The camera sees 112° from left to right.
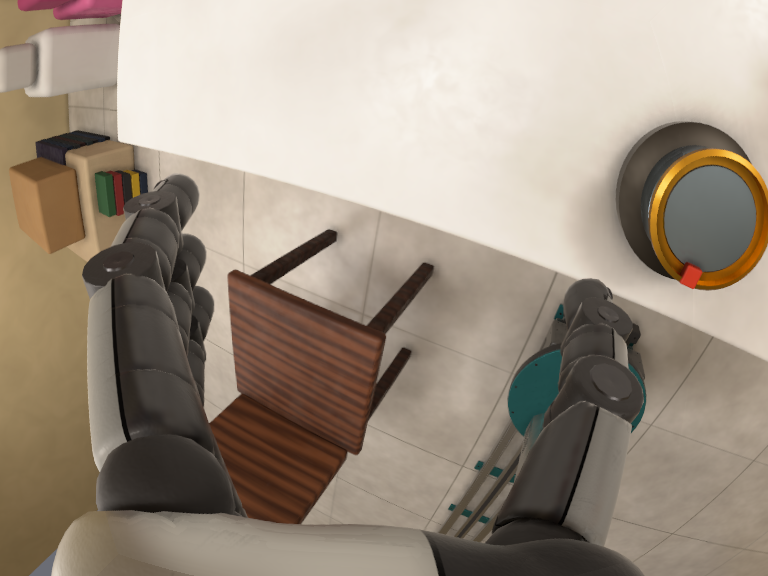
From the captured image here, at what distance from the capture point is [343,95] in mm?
398

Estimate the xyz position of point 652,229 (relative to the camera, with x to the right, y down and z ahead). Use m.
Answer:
(0.209, -0.045, 0.255)

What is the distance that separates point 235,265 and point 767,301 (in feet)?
6.051

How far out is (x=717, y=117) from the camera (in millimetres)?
248

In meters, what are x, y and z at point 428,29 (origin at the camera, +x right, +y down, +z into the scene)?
(0.044, -0.256, 0.331)

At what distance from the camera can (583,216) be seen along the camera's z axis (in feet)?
1.148

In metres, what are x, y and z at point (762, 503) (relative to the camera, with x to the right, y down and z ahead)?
(1.847, 1.052, 1.065)

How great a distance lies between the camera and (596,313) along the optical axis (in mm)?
112

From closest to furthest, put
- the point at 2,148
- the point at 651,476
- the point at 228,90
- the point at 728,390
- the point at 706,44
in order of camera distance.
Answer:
1. the point at 706,44
2. the point at 228,90
3. the point at 728,390
4. the point at 651,476
5. the point at 2,148

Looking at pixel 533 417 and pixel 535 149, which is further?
pixel 533 417

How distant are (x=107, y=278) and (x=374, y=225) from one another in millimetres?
1312

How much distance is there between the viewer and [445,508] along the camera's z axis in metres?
1.909

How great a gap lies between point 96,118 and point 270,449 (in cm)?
220.9

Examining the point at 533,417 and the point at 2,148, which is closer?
the point at 533,417

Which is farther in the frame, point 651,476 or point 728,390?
point 651,476

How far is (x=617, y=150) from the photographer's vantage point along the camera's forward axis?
0.309 m

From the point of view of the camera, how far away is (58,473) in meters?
2.586

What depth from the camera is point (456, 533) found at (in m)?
1.944

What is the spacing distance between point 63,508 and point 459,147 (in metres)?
4.752

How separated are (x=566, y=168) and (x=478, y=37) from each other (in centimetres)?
15.2

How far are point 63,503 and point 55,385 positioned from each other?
4.806ft

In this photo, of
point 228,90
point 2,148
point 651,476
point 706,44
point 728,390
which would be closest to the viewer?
point 706,44

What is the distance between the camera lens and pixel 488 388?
1.451 meters
